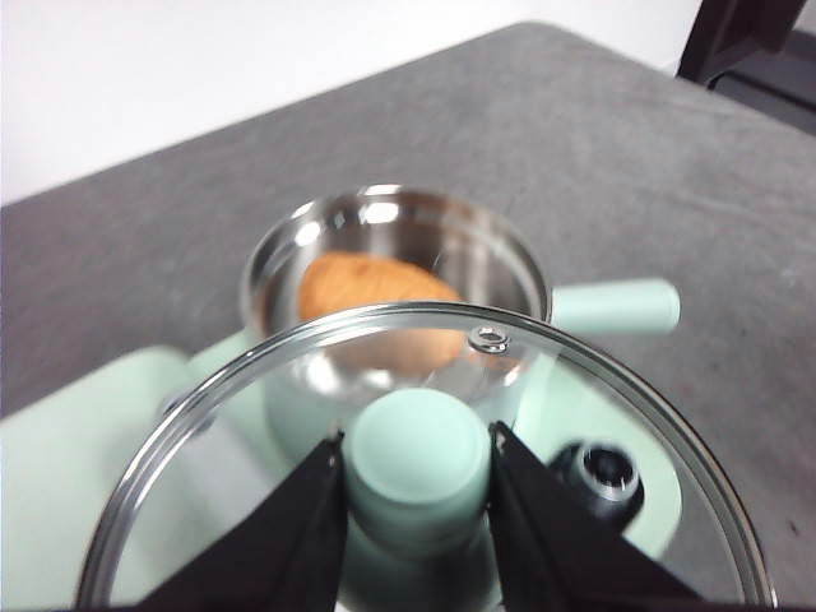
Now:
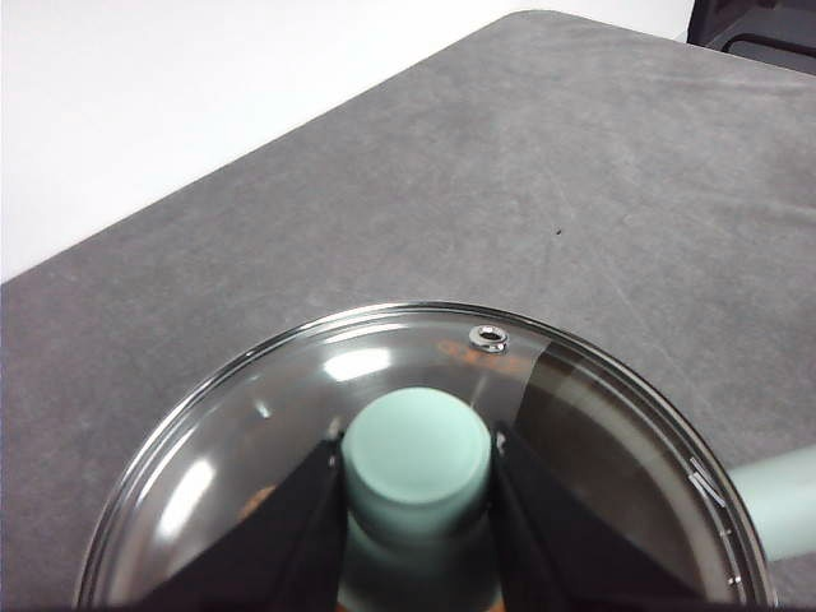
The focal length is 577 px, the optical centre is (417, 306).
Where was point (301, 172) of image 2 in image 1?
[335, 122]
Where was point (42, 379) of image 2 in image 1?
[139, 234]
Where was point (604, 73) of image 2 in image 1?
[584, 81]
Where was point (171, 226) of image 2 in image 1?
[233, 146]
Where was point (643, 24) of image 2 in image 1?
[638, 48]
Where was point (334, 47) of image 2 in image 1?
[373, 29]
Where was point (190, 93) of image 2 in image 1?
[261, 48]
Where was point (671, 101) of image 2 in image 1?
[629, 109]
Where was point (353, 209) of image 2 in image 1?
[372, 154]
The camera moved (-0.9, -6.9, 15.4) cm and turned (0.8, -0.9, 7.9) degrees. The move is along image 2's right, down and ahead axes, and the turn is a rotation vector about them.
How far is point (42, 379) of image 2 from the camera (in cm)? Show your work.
Match in image 1: (139, 234)
Lens distortion: small
Without the rotation = (139, 234) rotated by (-0.8, 0.9, -7.9) degrees = (144, 281)
Parallax in x = 144 − 42 = 102 px
Pixels from centre = 144 − 417 = -273 px
Depth = (focal length × move right − pixels from centre × move ahead) / parallax = (577 × (-0.9) − (-273) × 15.4) / 102 = (-519.3 − (-4204.2)) / 102 = 3684.9 / 102 = 36.1 cm
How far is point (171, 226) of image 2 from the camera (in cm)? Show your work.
Match in image 1: (233, 146)
Lens distortion: small
Without the rotation = (233, 146) rotated by (-0.8, 0.9, -7.9) degrees = (224, 181)
Parallax in x = 224 − 171 = 53 px
Pixels from centre = 224 − 417 = -193 px
Depth = (focal length × move right − pixels from centre × move ahead) / parallax = (577 × (-0.9) − (-193) × 15.4) / 53 = (-519.3 − (-2972.2)) / 53 = 2452.9 / 53 = 46.3 cm
